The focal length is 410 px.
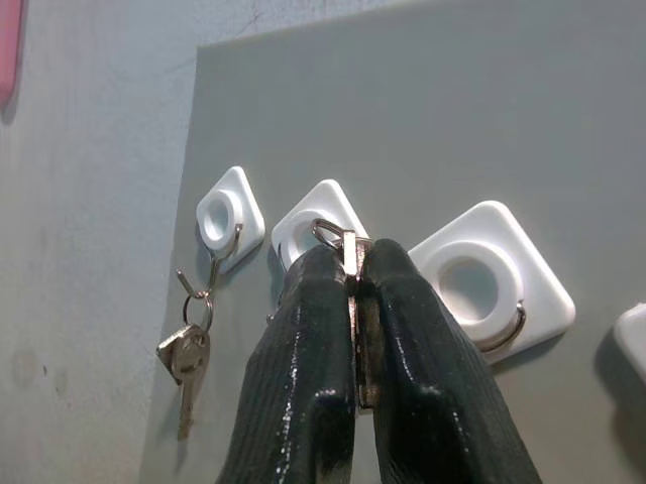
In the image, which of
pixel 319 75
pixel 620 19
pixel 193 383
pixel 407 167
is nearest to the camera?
pixel 620 19

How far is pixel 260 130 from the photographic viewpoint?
0.199 metres

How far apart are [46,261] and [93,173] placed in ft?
0.405

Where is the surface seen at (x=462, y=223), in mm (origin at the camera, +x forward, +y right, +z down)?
(121, 41, -5)

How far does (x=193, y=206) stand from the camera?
0.227m

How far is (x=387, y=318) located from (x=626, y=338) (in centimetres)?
6.7

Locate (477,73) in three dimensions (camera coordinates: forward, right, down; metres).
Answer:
(0.128, 0.048, -0.052)

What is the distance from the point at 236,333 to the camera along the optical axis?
0.194 meters

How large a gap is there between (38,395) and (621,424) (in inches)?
18.26

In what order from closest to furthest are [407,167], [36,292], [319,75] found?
[407,167] < [319,75] < [36,292]

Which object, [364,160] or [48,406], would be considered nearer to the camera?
[364,160]

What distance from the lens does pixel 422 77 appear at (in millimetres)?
141

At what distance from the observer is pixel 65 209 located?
361mm

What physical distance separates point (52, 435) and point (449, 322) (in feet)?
1.421

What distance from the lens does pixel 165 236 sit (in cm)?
25.9

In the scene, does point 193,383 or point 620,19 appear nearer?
point 620,19

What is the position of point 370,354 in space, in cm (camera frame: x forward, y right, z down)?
(7.6, 0.9, 2.1)

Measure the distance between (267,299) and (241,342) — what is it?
28 mm

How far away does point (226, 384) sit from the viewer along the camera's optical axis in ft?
0.653

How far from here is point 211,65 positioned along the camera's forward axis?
0.229 metres

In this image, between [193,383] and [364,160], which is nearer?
[364,160]

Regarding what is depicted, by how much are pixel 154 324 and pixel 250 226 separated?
0.424 feet

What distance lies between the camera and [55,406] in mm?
367
